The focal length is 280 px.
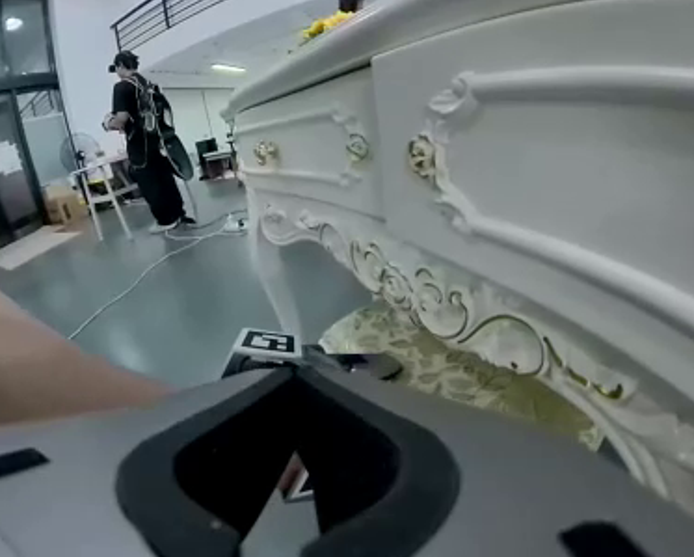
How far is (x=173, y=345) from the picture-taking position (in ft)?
3.233

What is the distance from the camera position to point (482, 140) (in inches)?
4.46

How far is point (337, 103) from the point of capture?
0.207 m

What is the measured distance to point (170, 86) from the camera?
404.3cm

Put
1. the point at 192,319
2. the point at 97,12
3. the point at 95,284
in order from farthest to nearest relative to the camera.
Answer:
the point at 97,12, the point at 95,284, the point at 192,319

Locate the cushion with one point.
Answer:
(477,384)

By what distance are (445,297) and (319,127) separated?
0.610 feet

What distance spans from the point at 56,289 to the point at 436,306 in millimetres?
2337

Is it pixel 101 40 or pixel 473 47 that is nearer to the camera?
pixel 473 47

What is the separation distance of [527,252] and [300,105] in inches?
9.54

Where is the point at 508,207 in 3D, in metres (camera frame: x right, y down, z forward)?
(0.073, -0.029, 0.118)

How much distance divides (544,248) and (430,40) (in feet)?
0.355

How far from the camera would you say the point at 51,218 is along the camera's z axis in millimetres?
3003

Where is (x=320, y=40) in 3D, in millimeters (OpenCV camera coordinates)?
(-13, -180, 169)

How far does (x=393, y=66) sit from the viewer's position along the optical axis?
132 mm

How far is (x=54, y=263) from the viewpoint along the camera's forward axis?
1.727 meters

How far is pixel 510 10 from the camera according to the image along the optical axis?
7.4 centimetres

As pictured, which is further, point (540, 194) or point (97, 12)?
point (97, 12)
